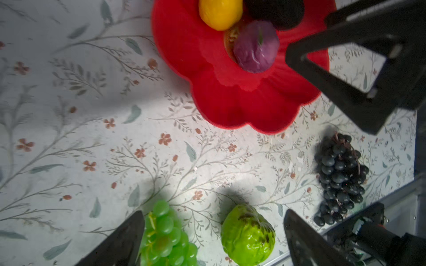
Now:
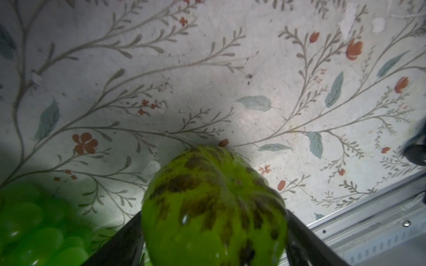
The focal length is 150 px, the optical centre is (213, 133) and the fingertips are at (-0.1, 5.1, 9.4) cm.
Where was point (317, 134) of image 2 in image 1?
[281, 205]
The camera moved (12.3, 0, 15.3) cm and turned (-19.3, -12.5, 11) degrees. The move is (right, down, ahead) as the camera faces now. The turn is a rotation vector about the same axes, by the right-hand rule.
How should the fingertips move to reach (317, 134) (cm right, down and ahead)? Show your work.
Match in image 1: (281, 205)
Lens distortion: small
With the camera's turn undone = (281, 205) rotated by (19.3, 12.5, -11) degrees = (326, 138)
Parallax in x = 326 - 317 = 9 px, too small to triangulate
Estimated depth ≈ 12.2 cm
Right of the camera = (x - centre x) * depth / focal length = (317 - 213) * 12.2 / 150 = 8.5 cm
Down from the camera = (y - centre y) * depth / focal length = (134 - 133) * 12.2 / 150 = 0.1 cm
From the fingertips = (right, down, depth) - fingertips = (8.5, 0.1, 12.2) - (-0.1, 5.1, 9.4) = (8.6, -5.0, 2.8) cm
Would closing now pinch that exact spot? no
